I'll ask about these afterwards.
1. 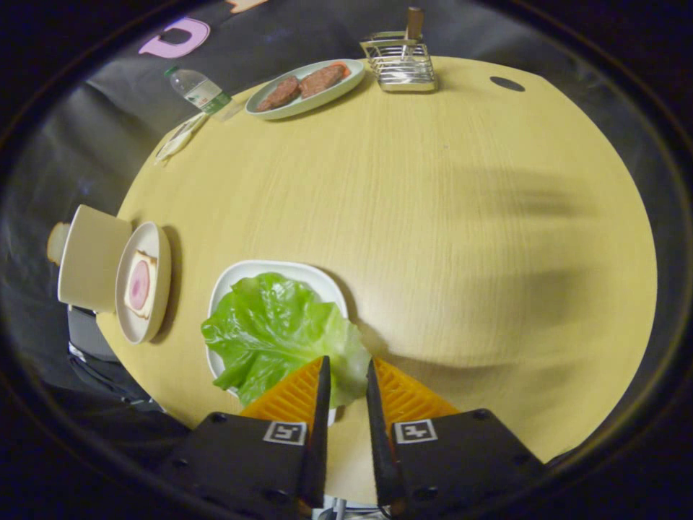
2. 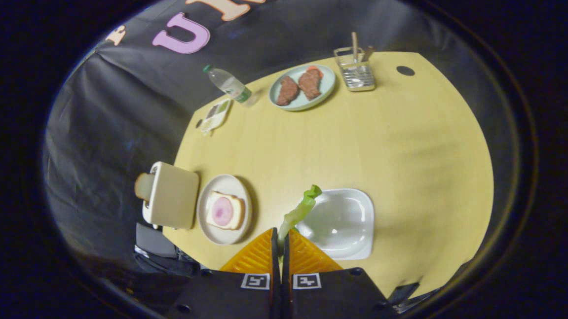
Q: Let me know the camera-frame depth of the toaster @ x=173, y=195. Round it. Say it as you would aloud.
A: Forty-one centimetres.
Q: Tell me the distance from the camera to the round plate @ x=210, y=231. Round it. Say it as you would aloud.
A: Thirty-seven centimetres.
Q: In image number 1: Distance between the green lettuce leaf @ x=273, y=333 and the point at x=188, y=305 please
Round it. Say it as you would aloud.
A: Fifteen centimetres.
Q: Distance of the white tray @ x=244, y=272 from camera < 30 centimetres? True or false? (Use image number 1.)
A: True.
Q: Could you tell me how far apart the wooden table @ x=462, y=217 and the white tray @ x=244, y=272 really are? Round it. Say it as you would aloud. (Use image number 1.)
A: Twenty centimetres.
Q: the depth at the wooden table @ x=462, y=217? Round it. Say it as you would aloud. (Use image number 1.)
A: Seventeen centimetres.
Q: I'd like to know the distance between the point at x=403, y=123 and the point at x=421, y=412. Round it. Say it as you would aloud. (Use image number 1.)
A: Thirty centimetres.
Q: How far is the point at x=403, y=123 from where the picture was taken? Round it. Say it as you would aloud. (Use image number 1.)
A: Twenty-two centimetres.
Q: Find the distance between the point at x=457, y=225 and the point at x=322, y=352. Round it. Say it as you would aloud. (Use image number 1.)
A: Fifteen centimetres.
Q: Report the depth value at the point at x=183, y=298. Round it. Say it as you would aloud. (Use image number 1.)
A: Twenty-four centimetres.
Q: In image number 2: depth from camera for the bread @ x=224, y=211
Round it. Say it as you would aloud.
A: Thirty-six centimetres.
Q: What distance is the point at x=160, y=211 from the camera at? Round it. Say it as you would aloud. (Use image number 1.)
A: Thirty-three centimetres.
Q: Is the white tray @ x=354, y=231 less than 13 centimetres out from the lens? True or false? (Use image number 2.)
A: False.
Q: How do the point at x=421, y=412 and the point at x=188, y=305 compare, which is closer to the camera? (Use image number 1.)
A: The point at x=421, y=412.
